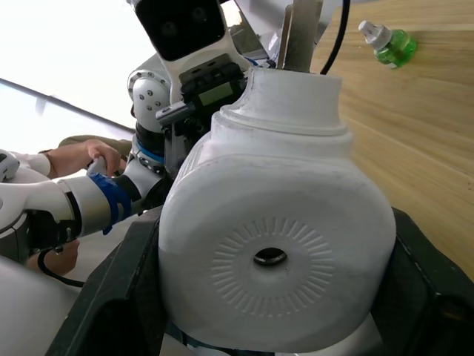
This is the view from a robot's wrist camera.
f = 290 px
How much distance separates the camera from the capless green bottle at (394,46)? 0.379 meters
